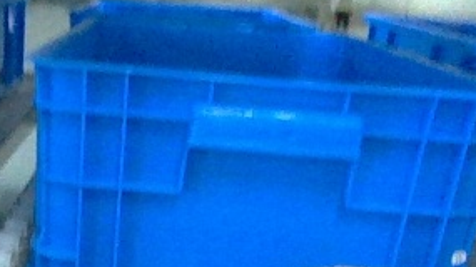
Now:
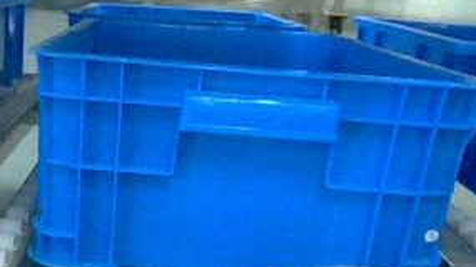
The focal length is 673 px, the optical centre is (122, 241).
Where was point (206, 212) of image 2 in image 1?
[216, 233]
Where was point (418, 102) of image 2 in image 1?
[448, 116]
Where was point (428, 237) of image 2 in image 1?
[455, 260]
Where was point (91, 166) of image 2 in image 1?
[92, 183]
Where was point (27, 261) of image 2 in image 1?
out of view
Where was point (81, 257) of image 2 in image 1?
out of view
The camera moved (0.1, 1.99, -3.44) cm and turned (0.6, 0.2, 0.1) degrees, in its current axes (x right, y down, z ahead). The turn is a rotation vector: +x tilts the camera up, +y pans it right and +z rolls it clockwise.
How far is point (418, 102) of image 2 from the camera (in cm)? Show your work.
In image 1: (448, 116)
Lens distortion: small
Without the rotation = (448, 116) rotated by (-0.6, -0.2, -0.1) degrees = (444, 123)
Parallax in x = 444 - 418 = 26 px
Pixels from centre = 444 - 122 = 322 px
Depth = (focal length * move right - pixels from centre * move ahead) / parallax = (673 * 0.1 - 322 * (-3.44)) / 26 = (67.3 - (-1107.68)) / 26 = 1174.98 / 26 = 45.2 cm
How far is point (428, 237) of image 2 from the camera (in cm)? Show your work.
In image 1: (455, 260)
Lens distortion: small
Without the rotation = (455, 260) rotated by (-0.6, -0.2, -0.1) degrees = (452, 266)
Parallax in y = 266 - 237 = 29 px
Pixels from centre = 266 - 241 = 25 px
Depth = (focal length * move down - pixels from centre * move ahead) / parallax = (673 * 1.99 - 25 * (-3.44)) / 29 = (1339.27 - (-86)) / 29 = 1425.27 / 29 = 49.1 cm
